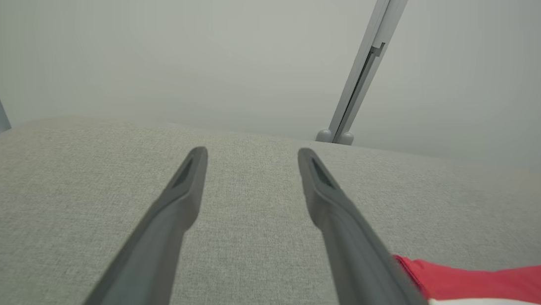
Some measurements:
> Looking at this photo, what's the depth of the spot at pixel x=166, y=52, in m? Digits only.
0.586
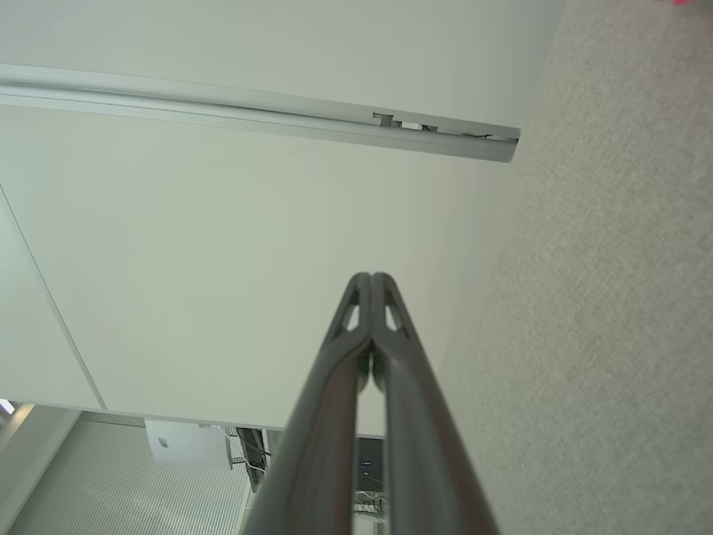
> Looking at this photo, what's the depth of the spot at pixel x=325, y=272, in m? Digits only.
0.828
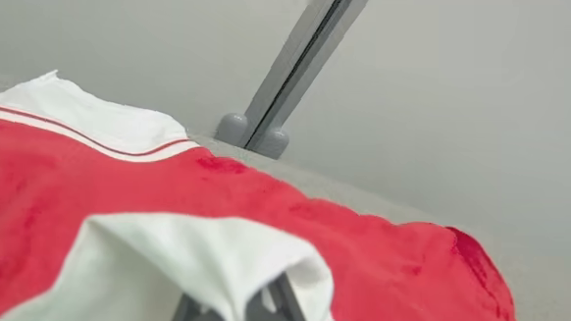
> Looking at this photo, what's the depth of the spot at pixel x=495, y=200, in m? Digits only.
0.904
